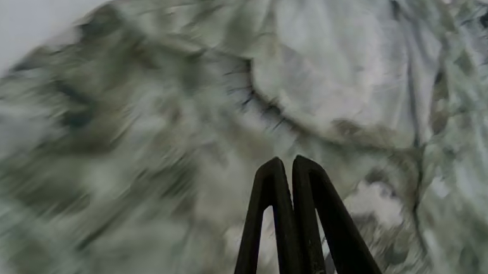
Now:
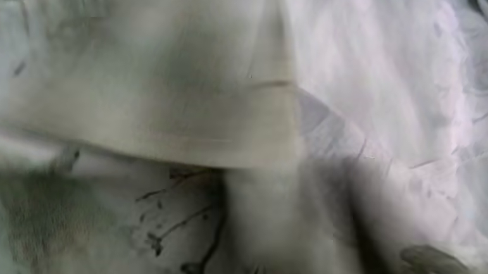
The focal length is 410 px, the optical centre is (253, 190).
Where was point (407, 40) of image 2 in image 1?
[345, 29]
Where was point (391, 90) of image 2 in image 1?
[333, 50]
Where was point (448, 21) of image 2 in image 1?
[371, 22]
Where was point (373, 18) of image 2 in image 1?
[326, 18]
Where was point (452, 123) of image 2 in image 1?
[368, 70]
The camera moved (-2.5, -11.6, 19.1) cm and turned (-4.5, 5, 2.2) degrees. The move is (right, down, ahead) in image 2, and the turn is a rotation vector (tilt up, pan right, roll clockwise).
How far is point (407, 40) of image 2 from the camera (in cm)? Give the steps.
Same point in image 1: (345, 29)
Lens distortion: small
With the camera's turn undone = (345, 29) rotated by (4.5, -5, -2.2) degrees = (304, -9)
Disparity in x = 304 - 407 = -103 px
Pixels from centre = 304 - 253 = 51 px
Depth = (focal length · move right - pixels from centre · move ahead) / disparity = (410 · (-2.5) - 51 · 19.1) / (-103) = (-1025 - 974.1) / (-103) = -1999.1 / (-103) = 19.4 cm
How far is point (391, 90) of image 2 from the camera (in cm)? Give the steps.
Same point in image 1: (333, 50)
Lens distortion: small
With the camera's turn undone = (333, 50) rotated by (4.5, -5, -2.2) degrees = (292, 13)
Disparity in x = 292 - 391 = -99 px
Pixels from centre = 292 - 253 = 39 px
Depth = (focal length · move right - pixels from centre · move ahead) / disparity = (410 · (-2.5) - 39 · 19.1) / (-99) = (-1025 - 744.9) / (-99) = -1769.9 / (-99) = 17.9 cm
